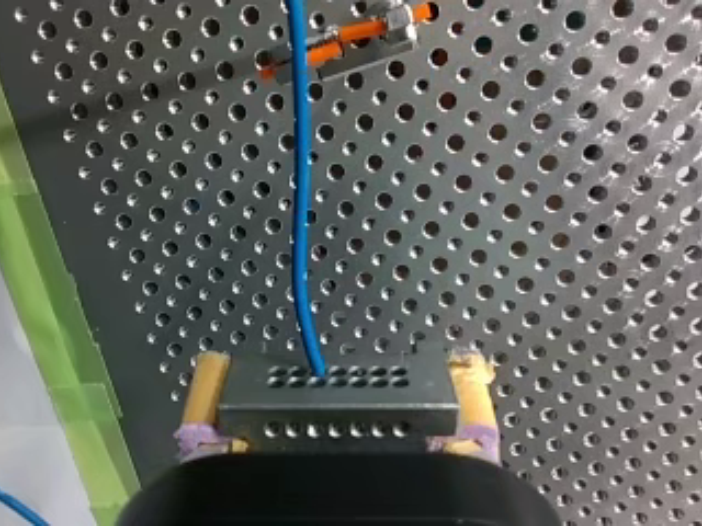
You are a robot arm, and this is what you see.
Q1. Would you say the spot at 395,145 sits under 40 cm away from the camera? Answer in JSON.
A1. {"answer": true}

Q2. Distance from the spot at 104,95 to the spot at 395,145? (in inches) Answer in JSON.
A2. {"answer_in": 5.8}

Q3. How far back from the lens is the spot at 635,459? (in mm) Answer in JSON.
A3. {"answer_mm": 375}

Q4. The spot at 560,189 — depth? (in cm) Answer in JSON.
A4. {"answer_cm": 32.6}

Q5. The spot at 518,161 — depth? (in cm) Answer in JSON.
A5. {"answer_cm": 32.3}

